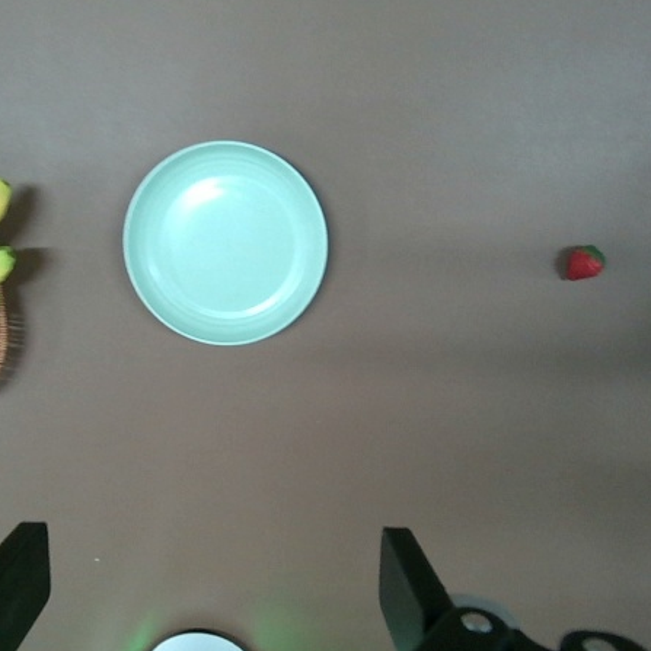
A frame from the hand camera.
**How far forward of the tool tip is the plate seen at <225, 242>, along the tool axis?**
Along the tool axis, the plate sits beyond the tool tip by 0.421 meters.

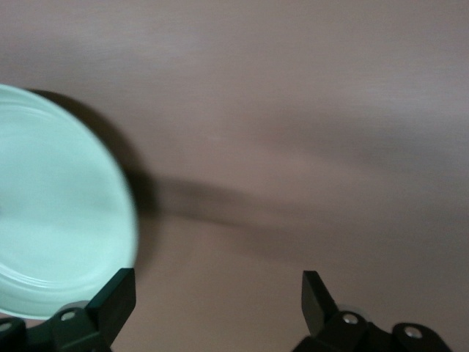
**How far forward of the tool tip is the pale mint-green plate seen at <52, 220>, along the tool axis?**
Along the tool axis, the pale mint-green plate seen at <52, 220> sits beyond the tool tip by 0.080 meters.

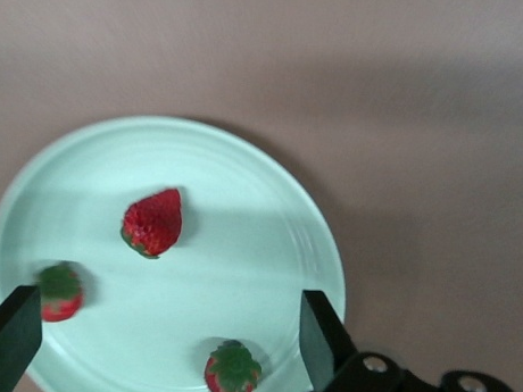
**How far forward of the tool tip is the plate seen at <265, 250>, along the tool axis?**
Along the tool axis, the plate seen at <265, 250> sits beyond the tool tip by 0.087 meters.

